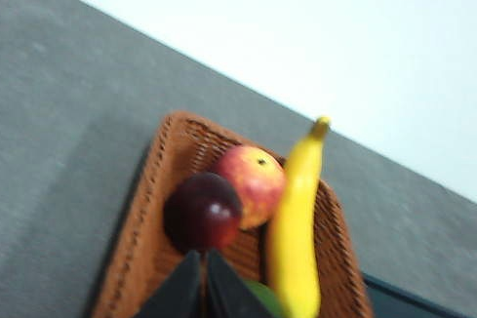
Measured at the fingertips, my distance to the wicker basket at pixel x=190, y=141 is 31.4 cm.
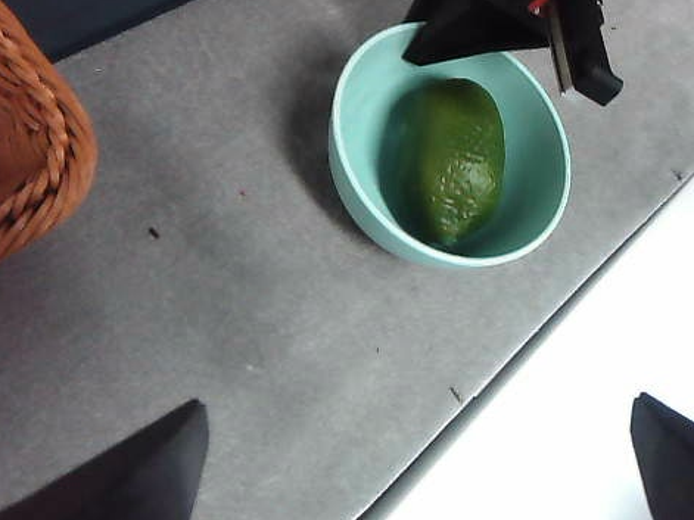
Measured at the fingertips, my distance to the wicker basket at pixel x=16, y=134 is 19.5 cm.
